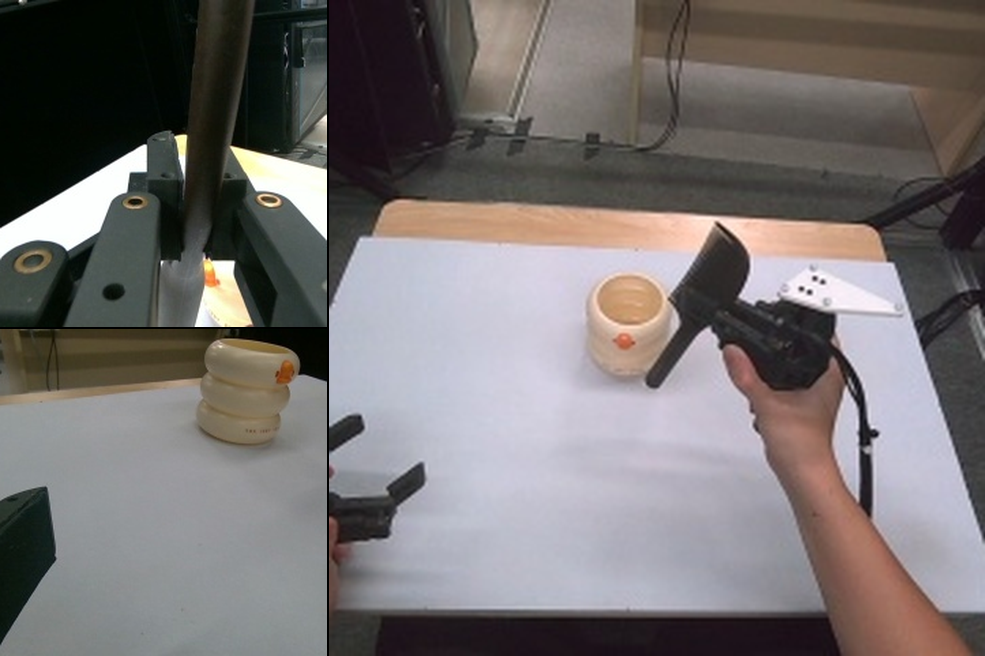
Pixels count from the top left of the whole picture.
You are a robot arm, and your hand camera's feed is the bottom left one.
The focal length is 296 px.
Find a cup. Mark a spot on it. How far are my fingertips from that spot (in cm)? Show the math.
Where the fingertips would meet: pixel (194, 509), depth ~ 11.2 cm
Cup: pixel (247, 391), depth ~ 30.4 cm
Ahead = object depth - fingertip depth = 30.4 - 11.2 = 19.2 cm
Right of the fingertips ~ 7.3 cm
Down from the fingertips ~ -11.1 cm
Straight-line distance = sqrt(ahead**2 + right**2 + down**2) = sqrt(19.2**2 + 7.3**2 + (-11.1)**2) = 23.3 cm
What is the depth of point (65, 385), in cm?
146.7
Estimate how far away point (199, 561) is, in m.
0.191
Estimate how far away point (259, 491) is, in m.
0.264
